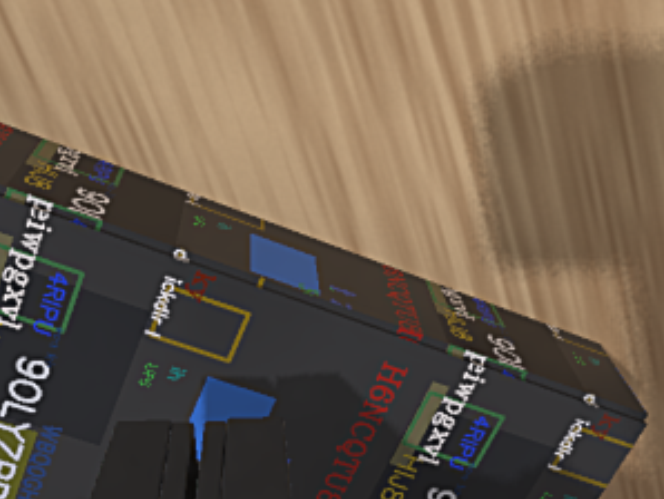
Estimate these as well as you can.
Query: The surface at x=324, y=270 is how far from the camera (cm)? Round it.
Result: Roughly 13 centimeters from the viewpoint.
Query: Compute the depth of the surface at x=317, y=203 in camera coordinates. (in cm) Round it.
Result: 13 centimeters.
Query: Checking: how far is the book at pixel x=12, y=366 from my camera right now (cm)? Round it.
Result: The book at pixel x=12, y=366 sits about 12 centimeters away.
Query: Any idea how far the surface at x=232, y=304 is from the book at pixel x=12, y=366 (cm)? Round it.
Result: My estimate is 3 centimeters.
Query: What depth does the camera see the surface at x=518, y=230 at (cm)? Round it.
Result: Somewhere near 14 centimeters.
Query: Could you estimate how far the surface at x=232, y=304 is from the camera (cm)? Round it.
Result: The surface at x=232, y=304 sits about 12 centimeters away.
